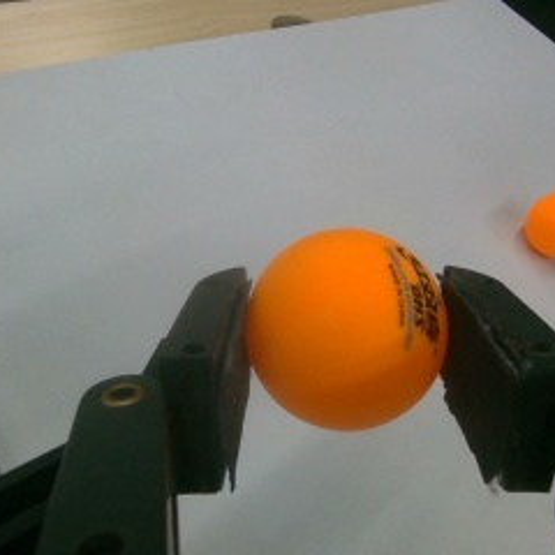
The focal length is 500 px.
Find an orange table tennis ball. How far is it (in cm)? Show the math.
Position in the image: (345, 317)
Edge pixels: (275, 258), (418, 400)
Size in the image = √((418 - 275)² + (400 - 258)²) = 202 px
Actual size ≈ 3.3 cm
Distance from the camera = focal length · actual size / size in the image = 500 · 3.3 / 202 = 8.2 cm
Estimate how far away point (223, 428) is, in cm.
7.4
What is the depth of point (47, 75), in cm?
29.3
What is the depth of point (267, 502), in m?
0.20
